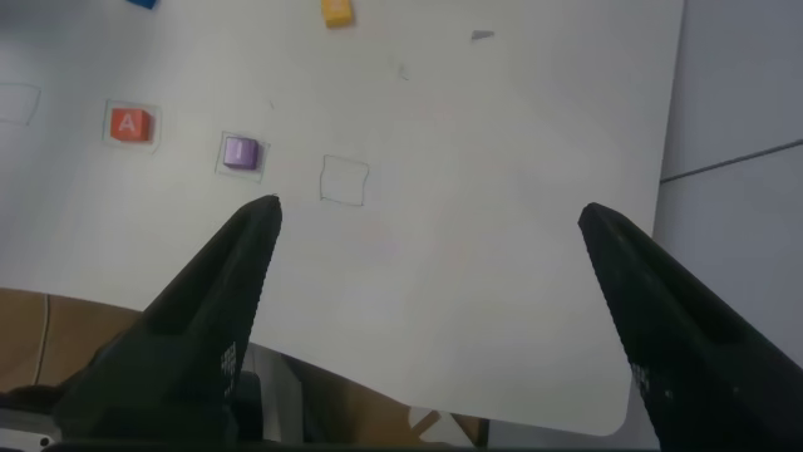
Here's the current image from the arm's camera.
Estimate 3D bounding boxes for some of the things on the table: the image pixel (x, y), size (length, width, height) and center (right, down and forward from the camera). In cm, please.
red letter cube: [128, 124]; [3.4, 3.2, 1.6]; [-27.7, -10.3, 41.5] cm

